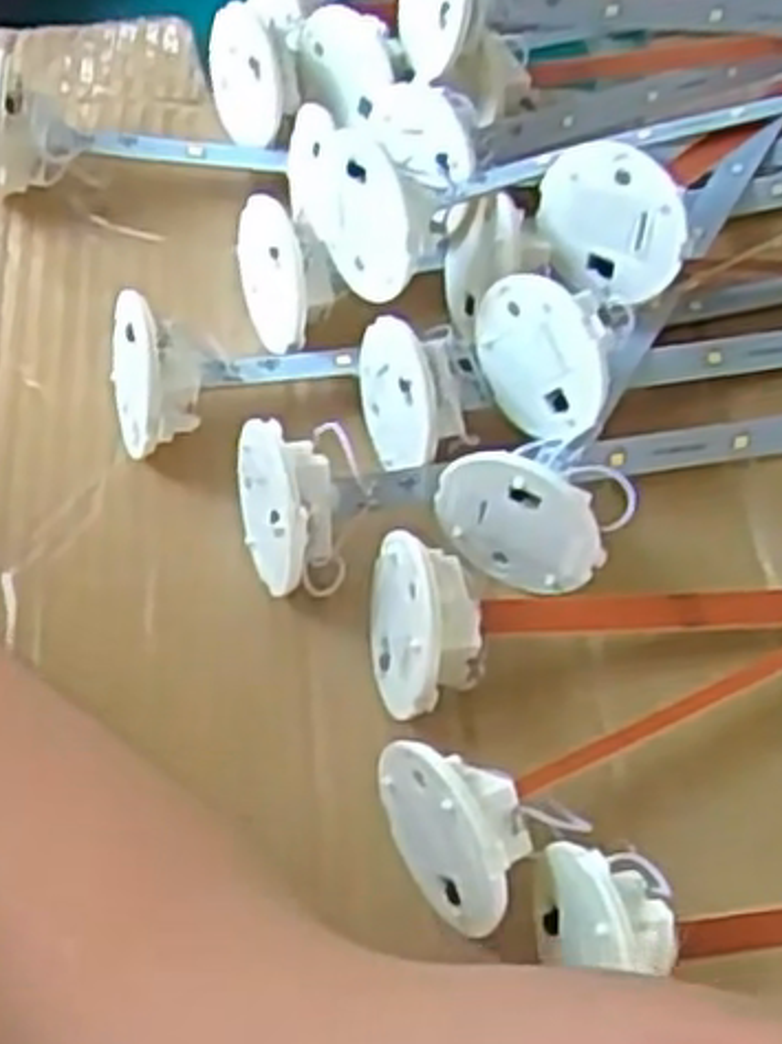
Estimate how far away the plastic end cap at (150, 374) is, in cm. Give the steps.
Edges: (134, 289), (134, 461)
True span ≈ 4.1 cm
Span in the image = 461 - 289 = 172 px
Focal length ≈ 1350 px
Distance = focal length · true span / span in the image = 1350 · 4.1 / 172 = 32.2 cm
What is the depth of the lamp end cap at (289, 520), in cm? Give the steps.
Edges: (272, 419), (287, 597)
True span ≈ 4.0 cm
Span in the image = √((287 - 272)² + (597 - 419)²) = 179 px
Distance = focal length · true span / span in the image = 1350 · 4.0 / 179 = 30.2 cm
